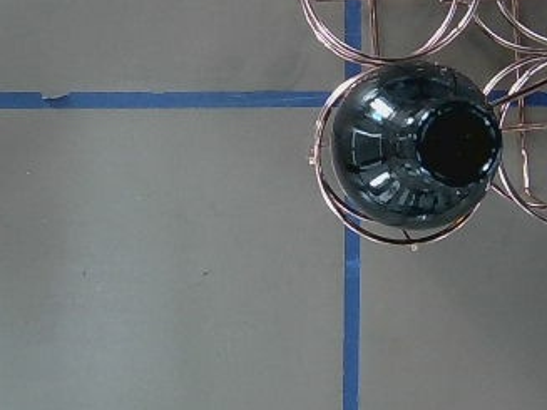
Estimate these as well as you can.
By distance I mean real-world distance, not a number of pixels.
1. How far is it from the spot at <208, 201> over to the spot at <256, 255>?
~0.045 m
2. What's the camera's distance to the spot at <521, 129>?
~0.464 m
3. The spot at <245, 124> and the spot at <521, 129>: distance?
~0.170 m
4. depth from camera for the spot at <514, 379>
~0.495 m
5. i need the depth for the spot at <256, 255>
~0.491 m
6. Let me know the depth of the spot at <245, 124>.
~0.478 m
